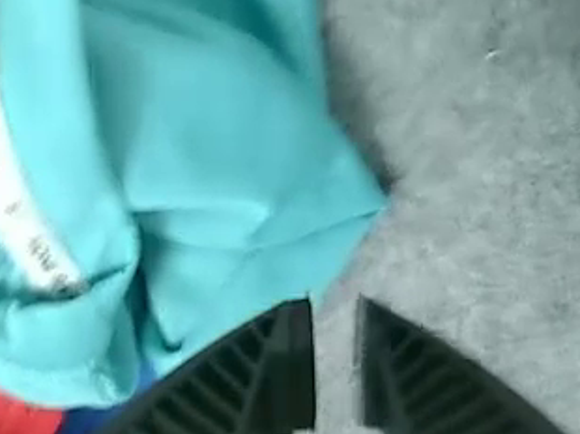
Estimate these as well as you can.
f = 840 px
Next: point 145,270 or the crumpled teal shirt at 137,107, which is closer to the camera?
The crumpled teal shirt at 137,107
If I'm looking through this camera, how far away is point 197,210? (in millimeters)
214 mm
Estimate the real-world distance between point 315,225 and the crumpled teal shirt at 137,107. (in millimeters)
64 mm
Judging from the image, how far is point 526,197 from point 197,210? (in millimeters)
101 mm
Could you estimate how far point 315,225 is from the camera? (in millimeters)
236 mm
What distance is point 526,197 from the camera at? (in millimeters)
250 mm
